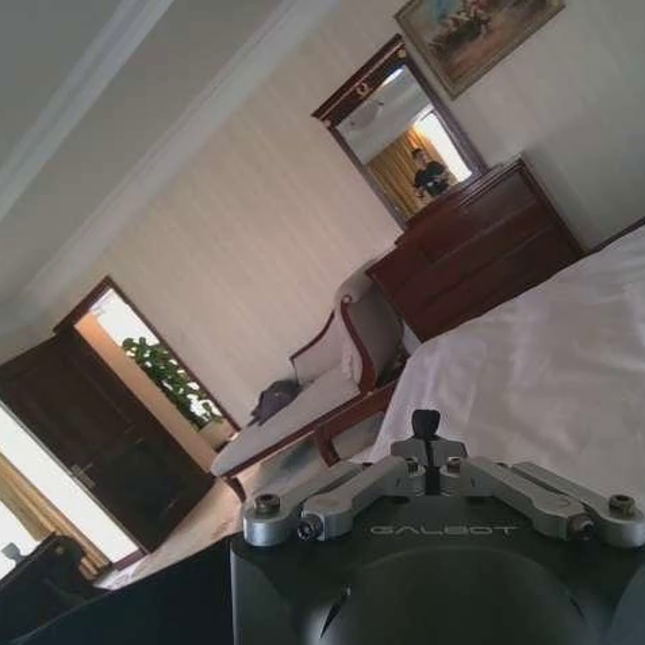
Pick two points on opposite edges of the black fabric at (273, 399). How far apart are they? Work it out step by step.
Actual size ≈ 45.2 cm
Opposite edges: (252, 416), (296, 382)
Size in pixels = √((296 - 252)² + (416 - 382)²) = 56 px
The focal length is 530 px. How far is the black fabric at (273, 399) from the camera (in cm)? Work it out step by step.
Depth = focal length × actual size / size in pixels = 530 × 45.2 / 56 = 427.8 cm
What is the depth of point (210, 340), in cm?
443.8
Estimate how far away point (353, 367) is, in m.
3.384
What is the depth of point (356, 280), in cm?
326.9
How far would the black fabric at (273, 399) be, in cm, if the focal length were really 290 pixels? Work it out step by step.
Depth = focal length × actual size / size in pixels = 290 × 45.2 / 56 = 234.1 cm
